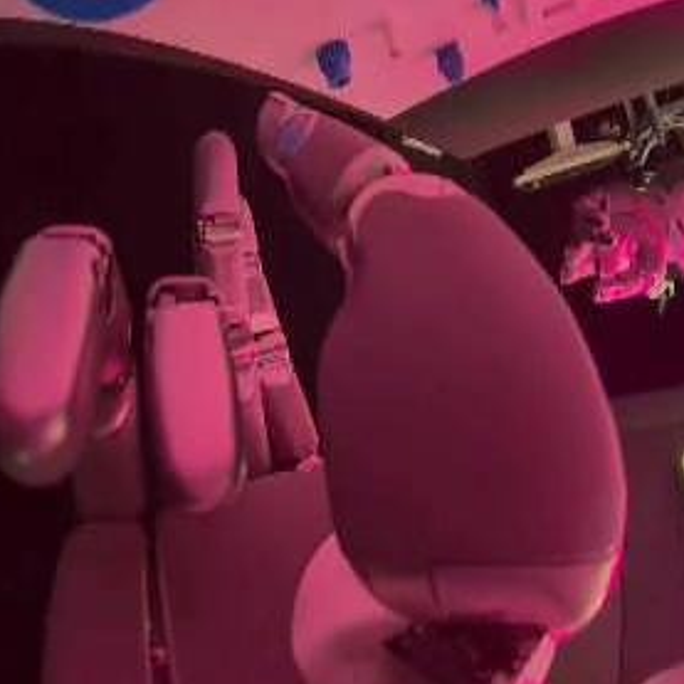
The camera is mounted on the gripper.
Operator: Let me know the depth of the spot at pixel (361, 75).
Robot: 0.226 m
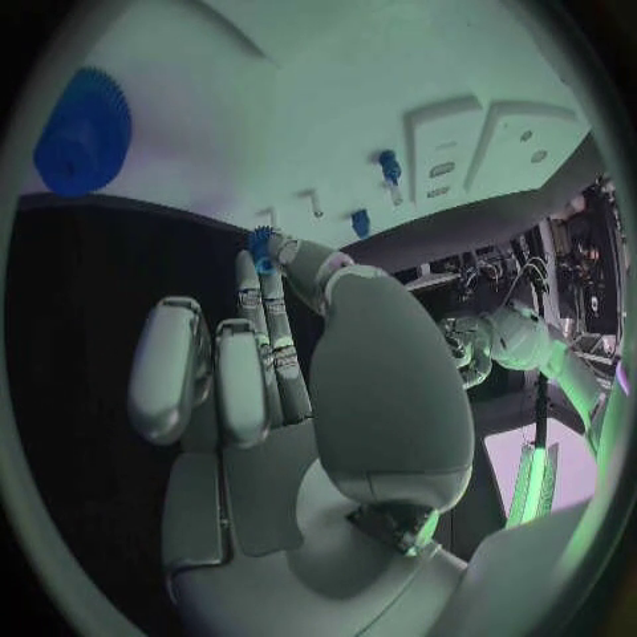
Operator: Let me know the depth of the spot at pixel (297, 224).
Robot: 0.192 m
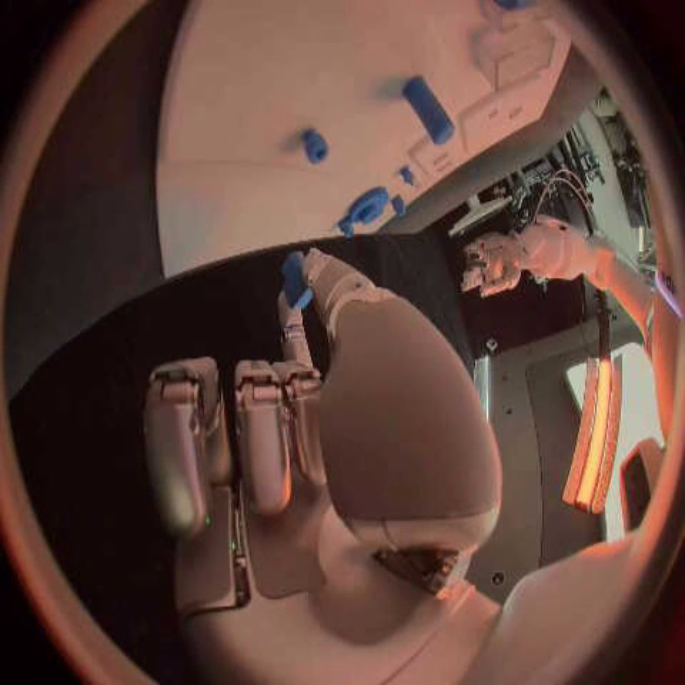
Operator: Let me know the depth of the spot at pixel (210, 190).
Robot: 0.091 m
